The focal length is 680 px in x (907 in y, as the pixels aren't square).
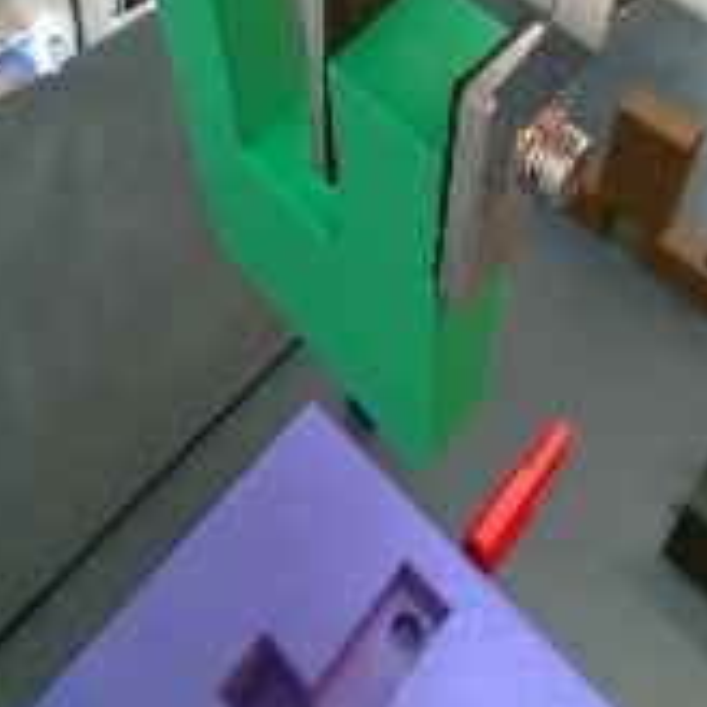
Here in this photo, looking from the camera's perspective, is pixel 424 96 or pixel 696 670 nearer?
pixel 424 96

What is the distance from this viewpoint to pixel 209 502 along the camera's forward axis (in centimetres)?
46.2

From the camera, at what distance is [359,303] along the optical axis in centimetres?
17.4

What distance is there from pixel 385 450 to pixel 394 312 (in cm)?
32.7

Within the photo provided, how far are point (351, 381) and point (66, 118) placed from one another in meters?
0.32

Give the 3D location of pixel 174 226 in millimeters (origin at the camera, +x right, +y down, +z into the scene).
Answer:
(-124, -66, 471)

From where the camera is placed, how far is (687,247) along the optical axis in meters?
0.54

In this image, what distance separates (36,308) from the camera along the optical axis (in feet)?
1.39

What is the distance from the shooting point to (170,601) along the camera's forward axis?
370mm

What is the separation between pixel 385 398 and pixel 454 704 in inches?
7.92

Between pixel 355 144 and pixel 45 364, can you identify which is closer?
pixel 355 144

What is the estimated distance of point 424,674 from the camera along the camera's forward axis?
1.151ft

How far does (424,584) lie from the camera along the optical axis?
37.9cm

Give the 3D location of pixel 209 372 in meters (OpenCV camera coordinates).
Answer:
(-0.103, 0.010, 0.486)

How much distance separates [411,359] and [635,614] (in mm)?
327

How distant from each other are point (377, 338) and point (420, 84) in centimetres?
5.9

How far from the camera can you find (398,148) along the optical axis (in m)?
0.13

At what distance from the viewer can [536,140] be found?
0.11 meters

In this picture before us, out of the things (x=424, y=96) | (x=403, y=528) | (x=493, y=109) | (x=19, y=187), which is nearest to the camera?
(x=493, y=109)

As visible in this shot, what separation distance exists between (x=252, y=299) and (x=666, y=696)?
0.34 meters

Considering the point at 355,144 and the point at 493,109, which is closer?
the point at 493,109

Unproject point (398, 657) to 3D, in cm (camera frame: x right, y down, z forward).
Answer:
(2.5, 12.6, 37.6)

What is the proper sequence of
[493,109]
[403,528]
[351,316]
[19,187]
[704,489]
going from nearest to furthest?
[493,109] → [351,316] → [403,528] → [19,187] → [704,489]
